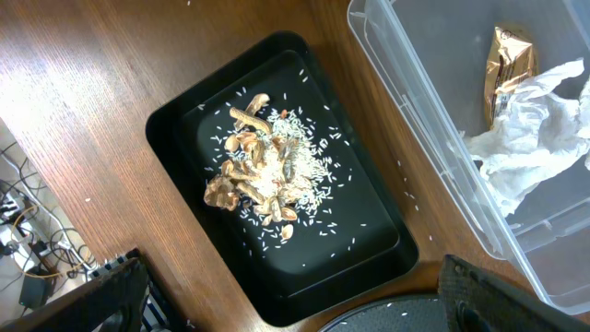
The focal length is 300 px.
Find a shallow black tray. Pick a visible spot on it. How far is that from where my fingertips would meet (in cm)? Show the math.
Where the fingertips would meet: pixel (292, 272), depth ≈ 9.5 cm
Shallow black tray: pixel (298, 279), depth ≈ 36.3 cm
Ahead = object depth - fingertip depth = 36.3 - 9.5 = 26.8 cm
Right of the fingertips ≈ 0.4 cm
Down from the fingertips ≈ 10.4 cm
Total distance = √(ahead² + right² + down²) = √(26.8² + 0.4² + 10.4²) = 28.7 cm
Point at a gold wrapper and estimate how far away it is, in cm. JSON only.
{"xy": [511, 65], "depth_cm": 27.0}
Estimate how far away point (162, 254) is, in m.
0.38
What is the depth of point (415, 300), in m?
0.35
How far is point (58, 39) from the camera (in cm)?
33.7
